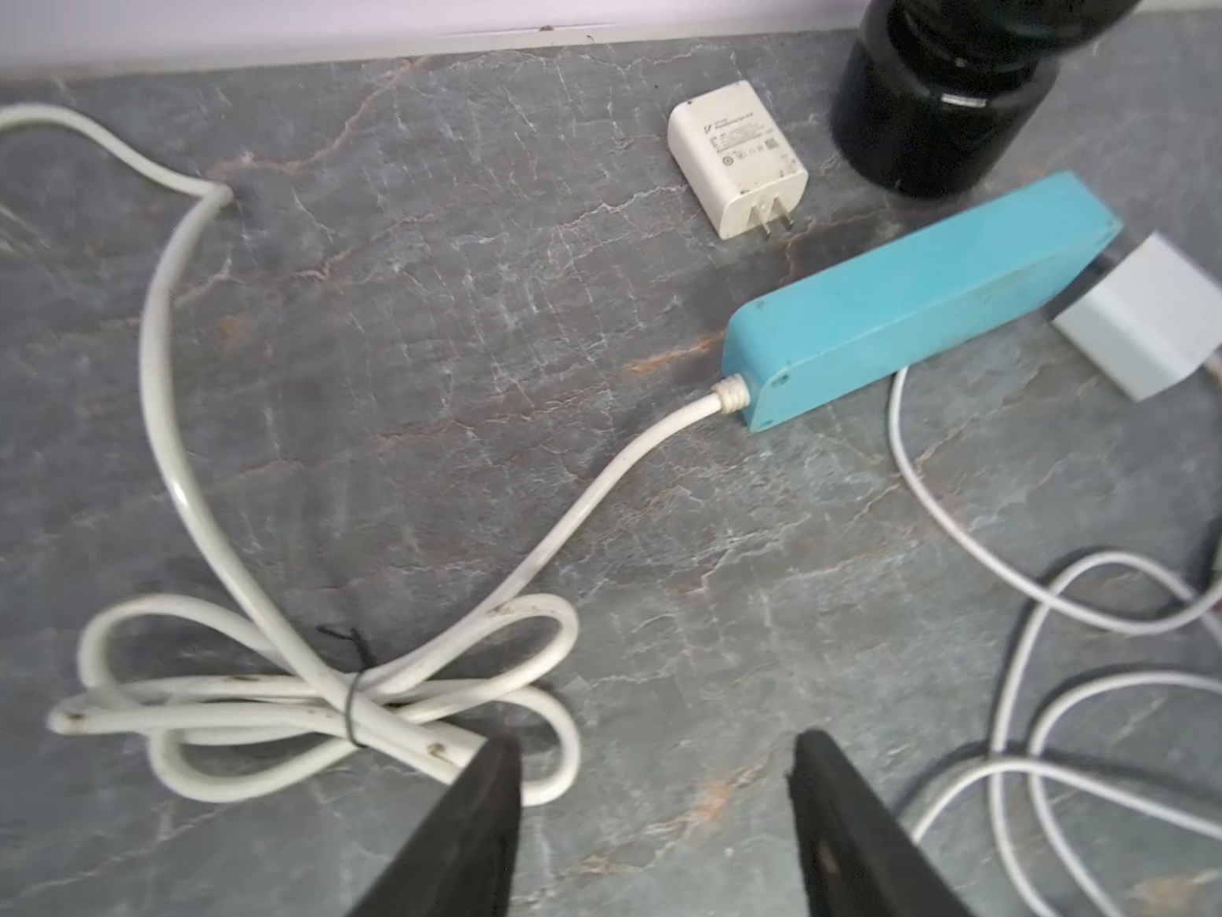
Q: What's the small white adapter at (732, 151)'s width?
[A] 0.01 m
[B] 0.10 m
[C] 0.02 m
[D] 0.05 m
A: D
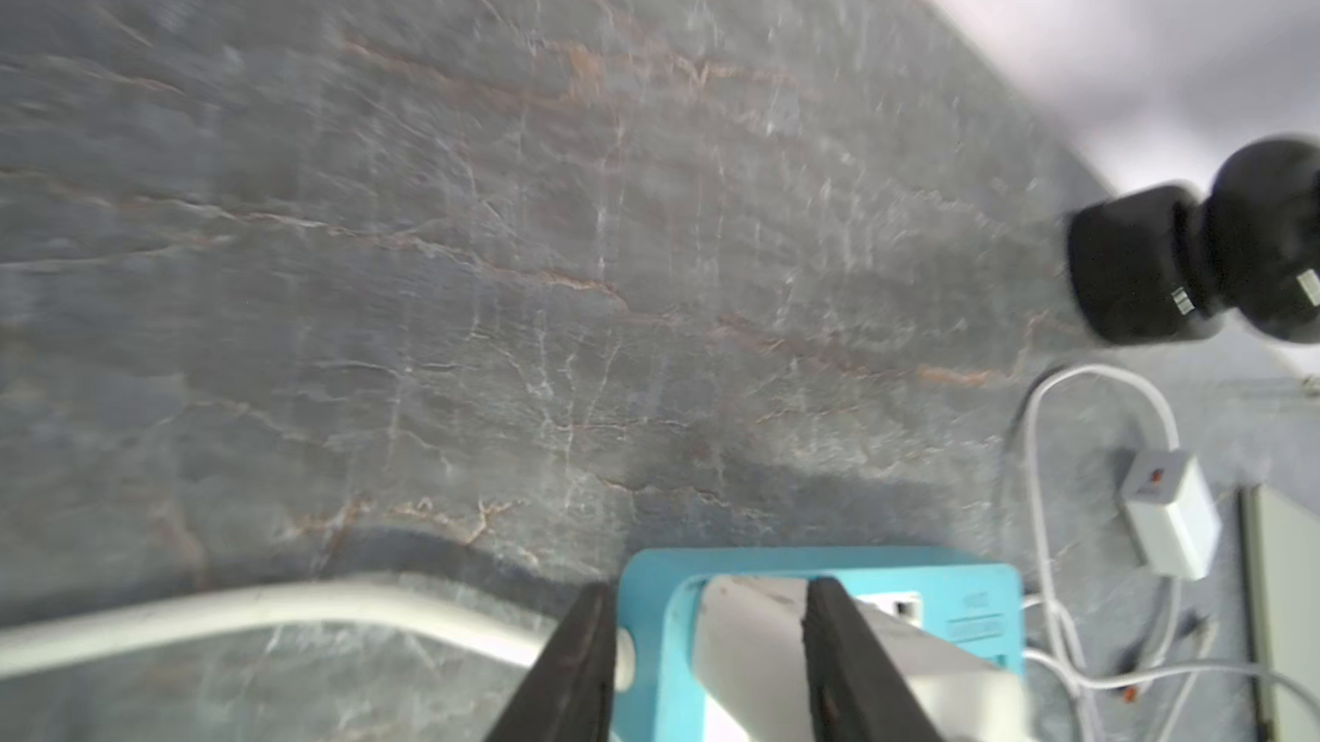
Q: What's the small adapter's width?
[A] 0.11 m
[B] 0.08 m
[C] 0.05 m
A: C
